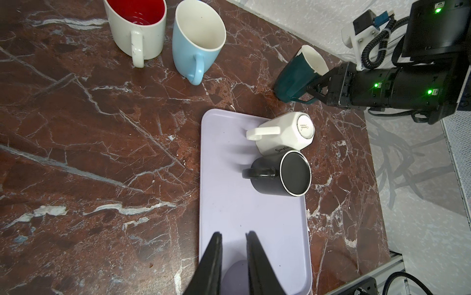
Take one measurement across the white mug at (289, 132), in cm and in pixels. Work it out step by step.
Physical span ≈ 12.5 cm
Edges: (257, 146), (312, 123)
Span in the image = sqrt((312 - 257)^2 + (146 - 123)^2) = 60 px
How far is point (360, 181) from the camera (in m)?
0.574
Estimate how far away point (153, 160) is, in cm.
29.0
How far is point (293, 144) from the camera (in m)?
0.317
